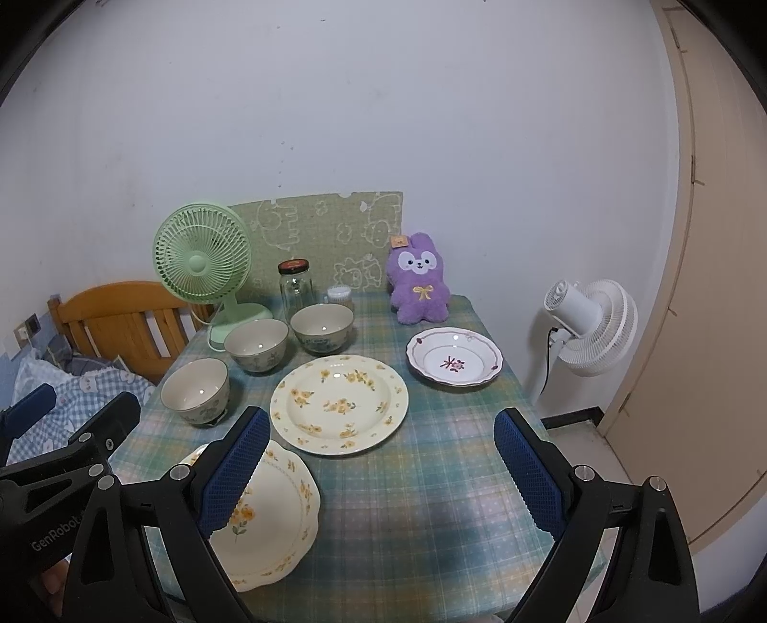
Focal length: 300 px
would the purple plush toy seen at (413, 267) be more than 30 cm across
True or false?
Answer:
false
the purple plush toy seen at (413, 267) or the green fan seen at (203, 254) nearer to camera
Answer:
the green fan
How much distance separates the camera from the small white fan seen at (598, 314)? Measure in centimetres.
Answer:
63.1 cm
